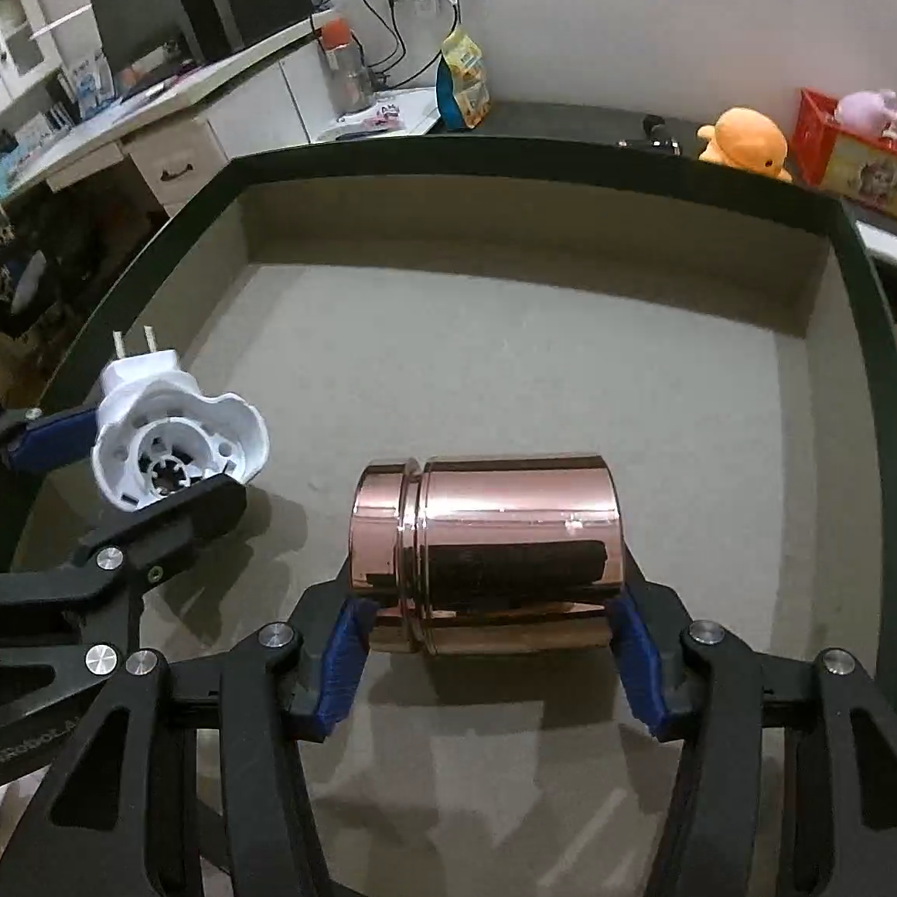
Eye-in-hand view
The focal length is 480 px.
[request] With the gripper opened to 3 centimetres, will the rose-gold metal canister fit between the fingers? Return JSON.
[reply] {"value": false}
[request] distance the rose-gold metal canister at 472,555 and the clutter at 743,140
(in cm) Return JSON.
[reply] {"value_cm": 87.0}
[request] Along the viewing direction, how far away is the rose-gold metal canister (cm)? Return JSON.
[reply] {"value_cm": 8.0}
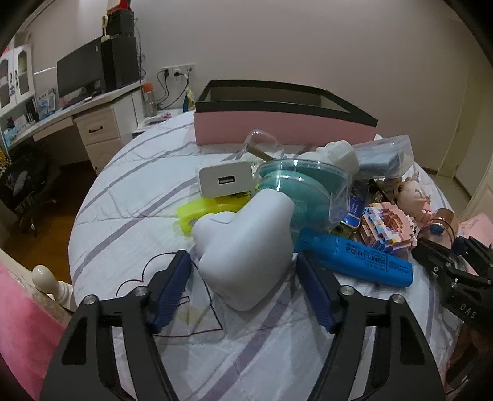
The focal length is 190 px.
[request] With the gripper opened to 1 centimetre, will the white charger at 233,177 fit between the fingers? Return JSON.
[reply] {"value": false}
[request] distance the white charger at 233,177 and the shallow pink box at 300,114
(in cm) Return JSON.
[reply] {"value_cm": 14.5}
[request] Along the viewing direction, how far away is the blue marker (cm)? Return JSON.
[reply] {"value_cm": 10.4}
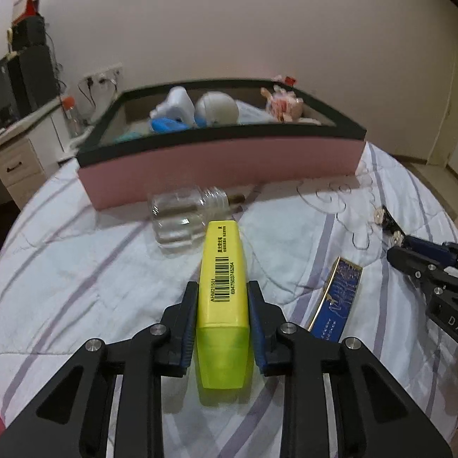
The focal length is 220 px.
[request] distance the yellow highlighter at 222,322 and the striped white cloth at 77,274
(in cm) Return JSON.
[reply] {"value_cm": 10.6}
[request] Along the viewing direction, how far away is the striped white cloth (cm)? Return JSON.
[reply] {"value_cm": 12.6}
